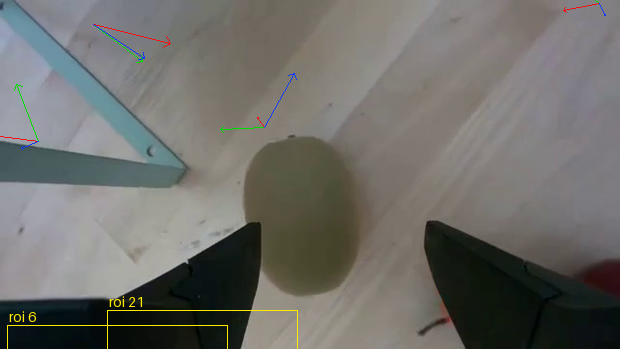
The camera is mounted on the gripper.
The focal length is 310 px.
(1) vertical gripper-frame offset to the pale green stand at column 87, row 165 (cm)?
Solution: up 1.8
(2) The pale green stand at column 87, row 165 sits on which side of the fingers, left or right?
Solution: left
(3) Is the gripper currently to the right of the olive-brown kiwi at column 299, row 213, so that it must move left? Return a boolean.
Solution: true
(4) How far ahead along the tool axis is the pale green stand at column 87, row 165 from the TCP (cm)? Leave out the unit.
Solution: 1.9
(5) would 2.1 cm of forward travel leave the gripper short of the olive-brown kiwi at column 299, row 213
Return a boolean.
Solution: true
